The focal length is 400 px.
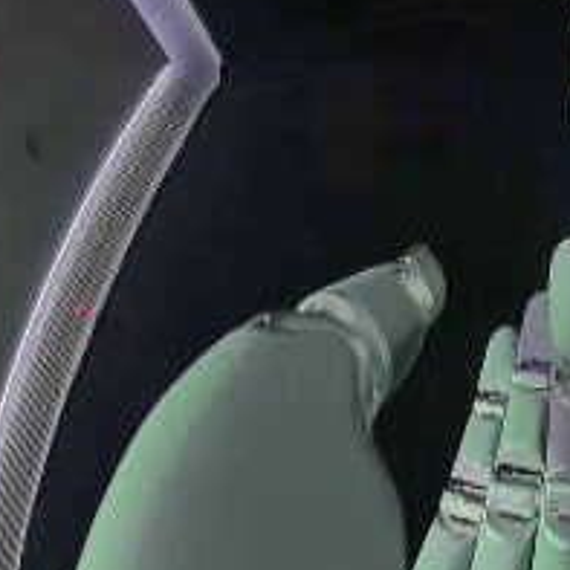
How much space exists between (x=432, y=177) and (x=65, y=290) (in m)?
1.303

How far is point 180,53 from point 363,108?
1210 mm

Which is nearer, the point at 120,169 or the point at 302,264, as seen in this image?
the point at 302,264

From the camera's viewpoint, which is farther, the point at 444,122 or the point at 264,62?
the point at 264,62

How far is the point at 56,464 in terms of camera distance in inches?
49.12

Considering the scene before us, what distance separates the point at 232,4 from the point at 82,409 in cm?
154.7

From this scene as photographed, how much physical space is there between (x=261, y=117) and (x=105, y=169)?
70.4cm

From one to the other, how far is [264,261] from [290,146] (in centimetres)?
37.0

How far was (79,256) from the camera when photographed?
147.2 cm

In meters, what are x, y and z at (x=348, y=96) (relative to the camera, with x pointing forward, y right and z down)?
(1.225, 0.184, -0.489)

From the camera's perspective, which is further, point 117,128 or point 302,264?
point 117,128

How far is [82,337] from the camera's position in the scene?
1389 millimetres

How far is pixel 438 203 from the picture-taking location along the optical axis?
0.842 meters

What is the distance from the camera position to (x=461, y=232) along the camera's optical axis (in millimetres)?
775

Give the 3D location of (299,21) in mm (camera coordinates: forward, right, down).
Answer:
(1672, 24, -947)

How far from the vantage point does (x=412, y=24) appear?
1.250 m

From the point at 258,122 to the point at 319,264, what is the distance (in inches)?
27.76

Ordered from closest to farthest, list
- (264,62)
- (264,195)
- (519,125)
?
1. (519,125)
2. (264,195)
3. (264,62)

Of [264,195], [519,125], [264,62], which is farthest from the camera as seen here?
[264,62]

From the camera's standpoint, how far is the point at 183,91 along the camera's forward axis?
1.922 metres

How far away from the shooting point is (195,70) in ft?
6.509

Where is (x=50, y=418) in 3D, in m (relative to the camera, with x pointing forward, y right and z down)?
(1.253, -0.847, 0.323)

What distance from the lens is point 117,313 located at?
1.404 metres
